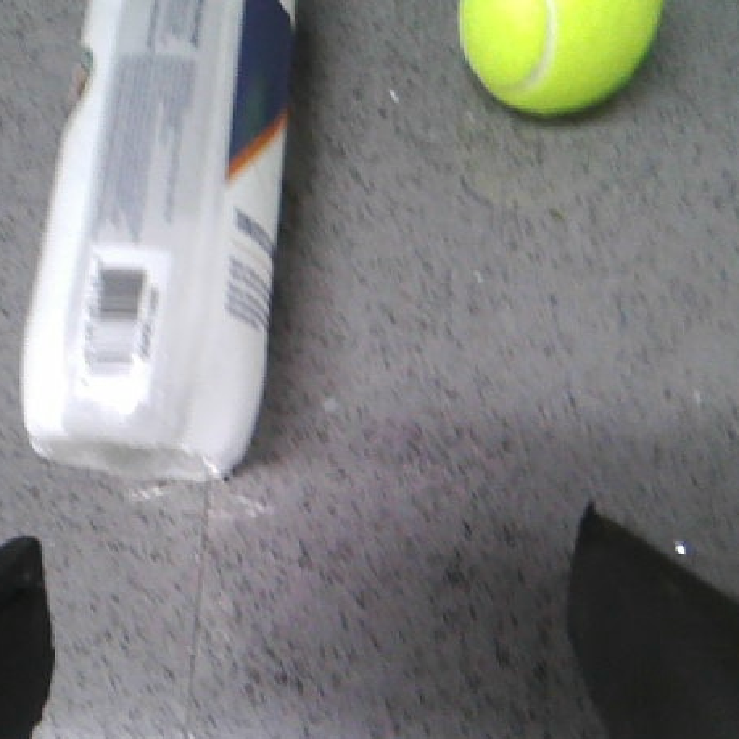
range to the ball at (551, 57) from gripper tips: 21.2 centimeters.
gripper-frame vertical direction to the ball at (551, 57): Up.
